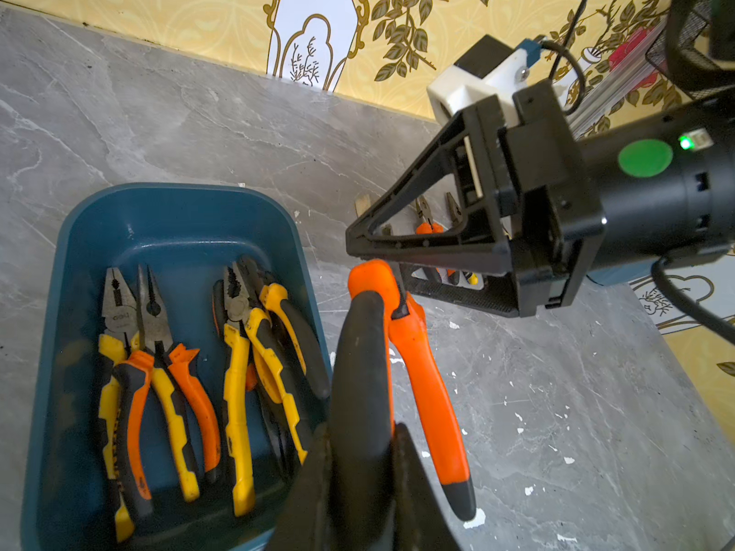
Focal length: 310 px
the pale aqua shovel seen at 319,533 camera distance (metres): no pale aqua shovel in view
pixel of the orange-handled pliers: 426,395
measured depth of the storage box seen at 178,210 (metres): 0.261
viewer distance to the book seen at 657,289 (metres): not found
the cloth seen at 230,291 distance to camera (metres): not in frame
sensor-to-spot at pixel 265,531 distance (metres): 0.184
